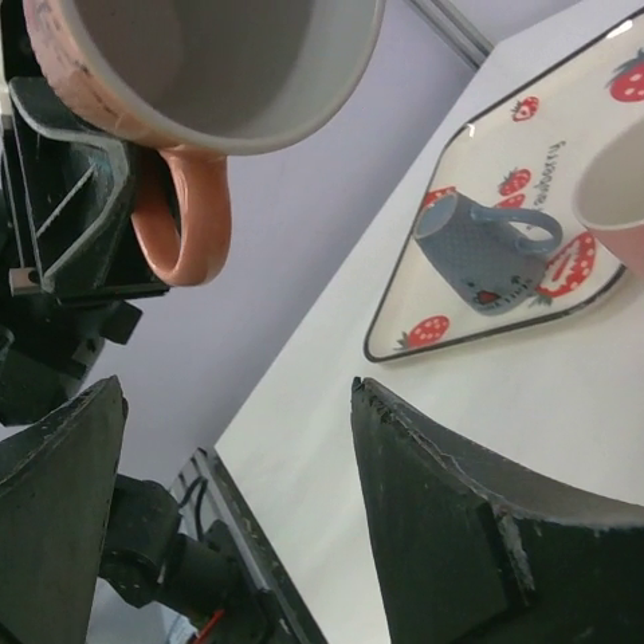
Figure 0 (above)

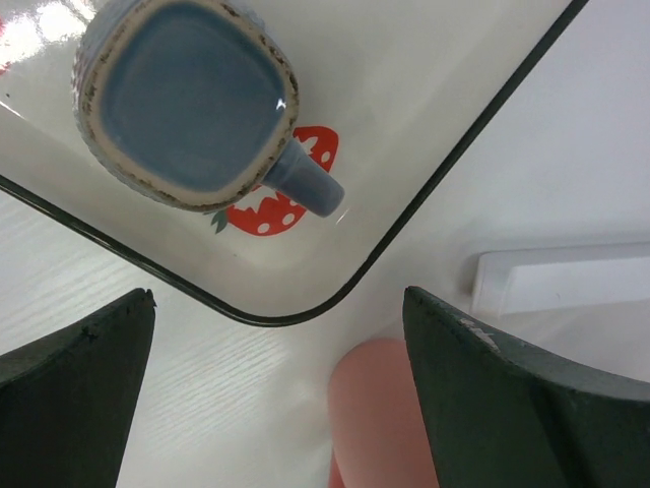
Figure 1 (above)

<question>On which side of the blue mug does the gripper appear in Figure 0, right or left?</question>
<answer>left</answer>
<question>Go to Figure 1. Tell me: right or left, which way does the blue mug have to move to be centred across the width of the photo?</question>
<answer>right</answer>
